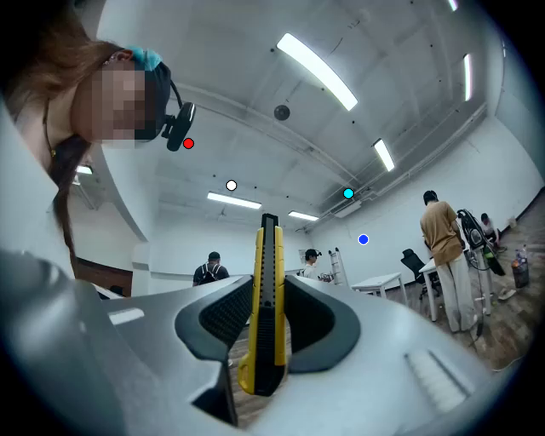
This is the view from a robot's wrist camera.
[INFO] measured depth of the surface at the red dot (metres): 1.8
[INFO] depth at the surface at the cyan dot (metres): 3.7
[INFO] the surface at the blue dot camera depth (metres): 3.2
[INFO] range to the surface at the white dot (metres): 2.8
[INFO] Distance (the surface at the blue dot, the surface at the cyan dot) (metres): 1.5
